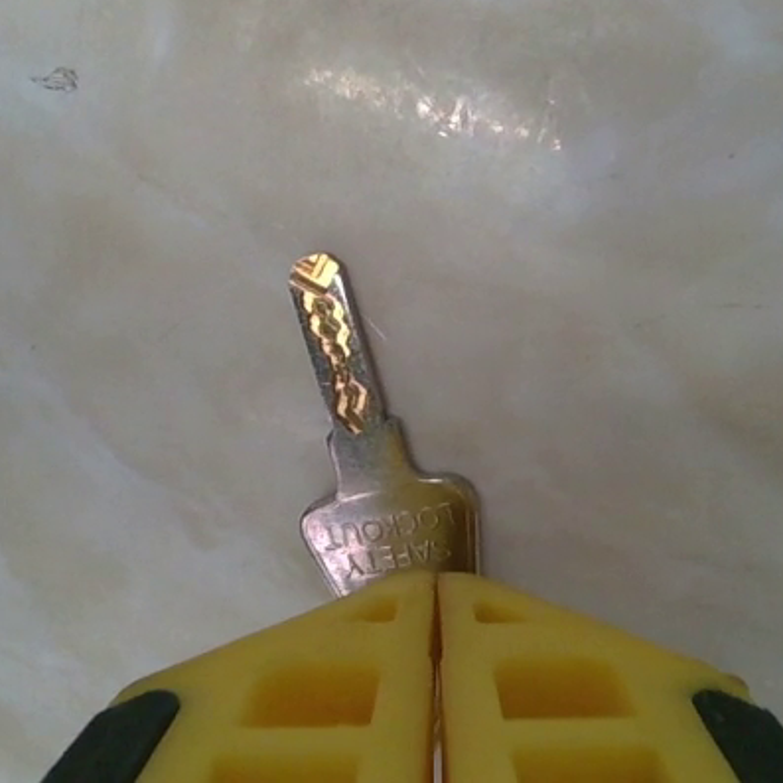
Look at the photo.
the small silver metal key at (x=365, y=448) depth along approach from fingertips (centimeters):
1.5
